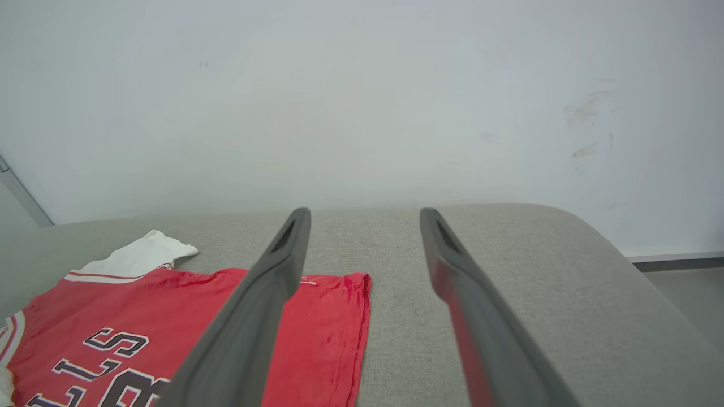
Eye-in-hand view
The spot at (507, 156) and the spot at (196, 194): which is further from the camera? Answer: spot at (196, 194)
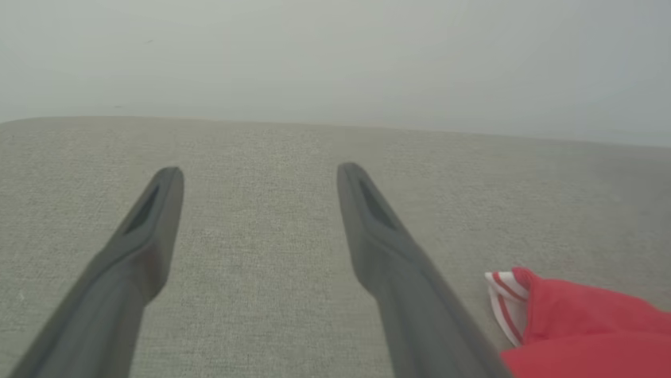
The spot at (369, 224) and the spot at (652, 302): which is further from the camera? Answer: spot at (652, 302)
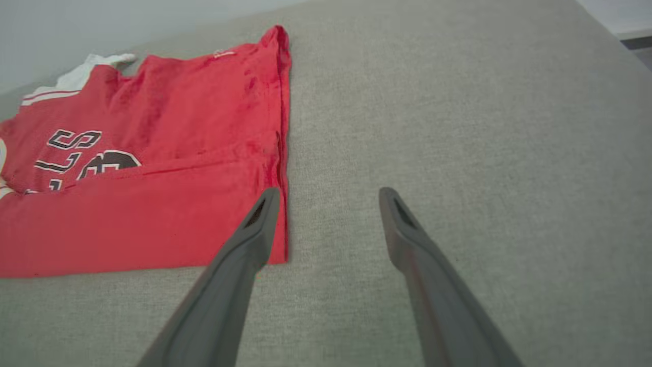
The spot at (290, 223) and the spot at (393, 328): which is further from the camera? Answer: spot at (290, 223)
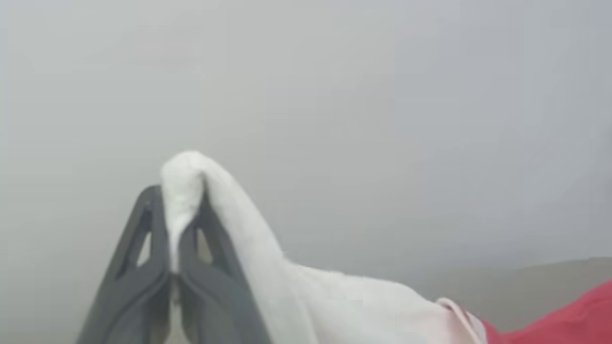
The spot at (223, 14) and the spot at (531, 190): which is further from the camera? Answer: spot at (531, 190)
